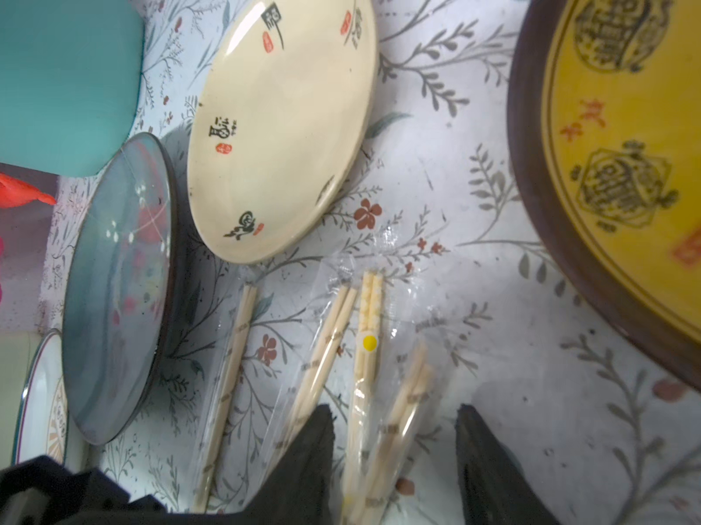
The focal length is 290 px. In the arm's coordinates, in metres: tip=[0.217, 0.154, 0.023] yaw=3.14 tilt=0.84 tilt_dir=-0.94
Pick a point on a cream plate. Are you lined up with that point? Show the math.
Cream plate: at (285, 103)
Spot straight below the gripper: (419, 412)
Error right in the image ~ -0.084 m
Error up in the image ~ 0.146 m
Image right, in the arm's axes = (cos(yaw), sin(yaw)) = (cos(3.14), sin(3.14)) = (-1.000, 0.002)
Image up, in the arm's axes = (-sin(yaw), cos(yaw)) = (-0.002, -1.000)
Move = error right * image right + error up * image up = -0.084 * (-1.000, 0.002) + 0.146 * (-0.002, -1.000) = (0.084, -0.146) m
Target = tip + move = (0.217, 0.154) + (0.084, -0.146) = (0.301, 0.008) m
Length of the move = sqrt(0.084**2 + (-0.146)**2) = 0.168 m
Lined up (within 0.02 m)? 0.168 >= 0.02, so no
